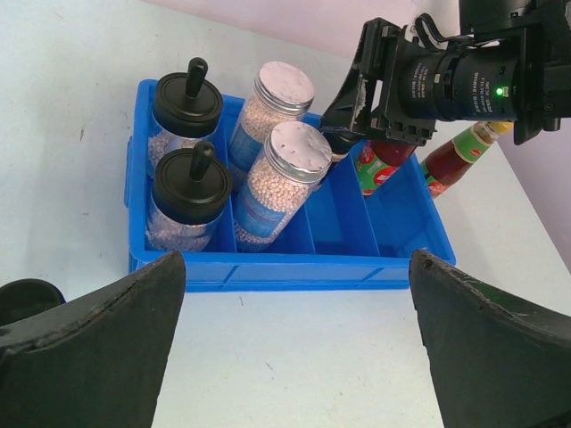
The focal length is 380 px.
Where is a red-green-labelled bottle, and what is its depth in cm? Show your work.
Pixel: (450, 160)
Edge pixels: (455, 137), (474, 162)
Span in the image = sqrt((474 - 455)^2 + (162 - 137)^2) = 31 px
True span ≈ 3.9 cm
Distance = focal length * true span / span in the image = 380 * 3.9 / 31 = 47.8 cm
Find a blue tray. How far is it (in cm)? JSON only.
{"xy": [350, 238], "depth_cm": 47.7}
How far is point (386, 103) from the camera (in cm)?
34.3
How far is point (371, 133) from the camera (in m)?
0.377
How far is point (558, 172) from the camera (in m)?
0.773
